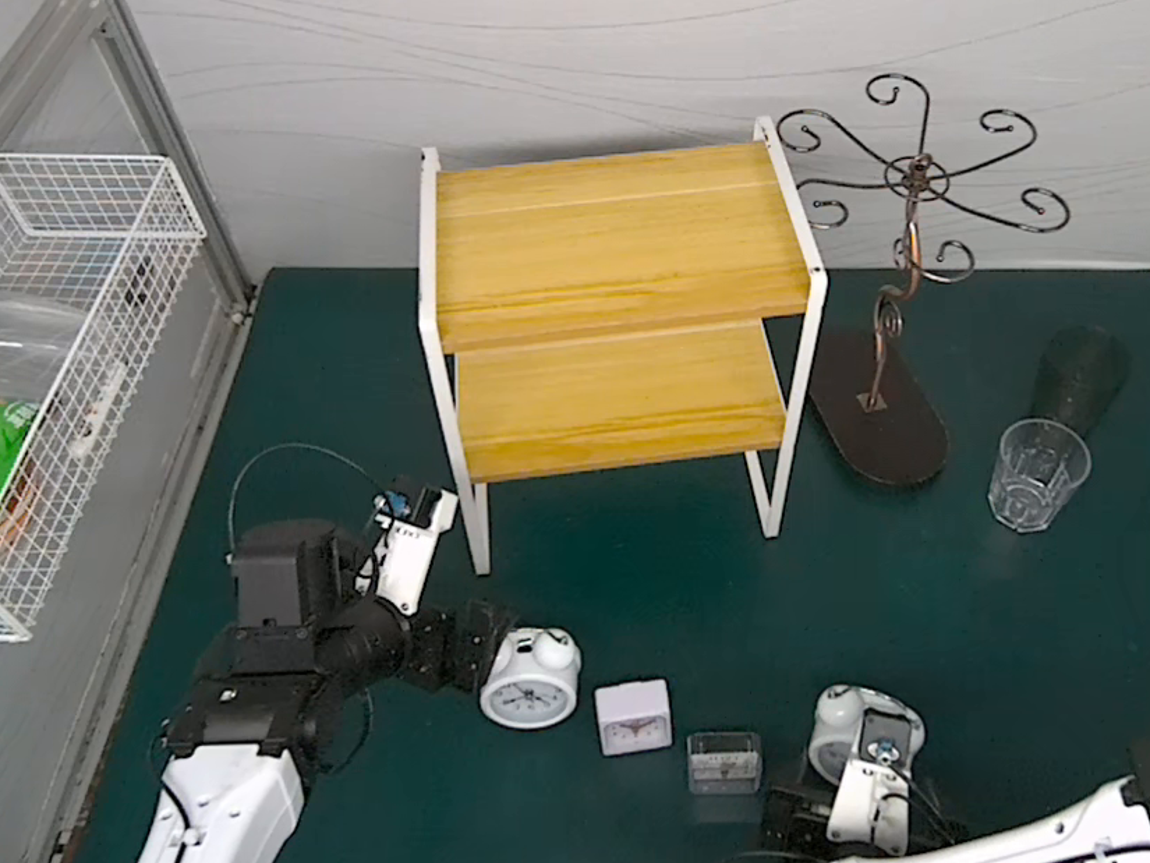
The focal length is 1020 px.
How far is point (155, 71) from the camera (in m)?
1.031
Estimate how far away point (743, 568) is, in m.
1.040
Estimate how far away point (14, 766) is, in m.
0.843
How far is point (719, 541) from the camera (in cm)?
101.0
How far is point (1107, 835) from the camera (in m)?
0.455
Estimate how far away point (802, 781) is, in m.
0.712
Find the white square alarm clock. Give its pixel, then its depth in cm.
(636, 715), 84.0 cm
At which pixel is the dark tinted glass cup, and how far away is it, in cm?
(1081, 371), 98.4 cm
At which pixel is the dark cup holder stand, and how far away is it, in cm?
(888, 407), 109.6 cm
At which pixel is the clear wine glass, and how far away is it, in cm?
(11, 346), 65.9 cm
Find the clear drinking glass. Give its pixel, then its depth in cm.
(1041, 460), 102.0 cm
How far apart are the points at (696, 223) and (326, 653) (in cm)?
41.8
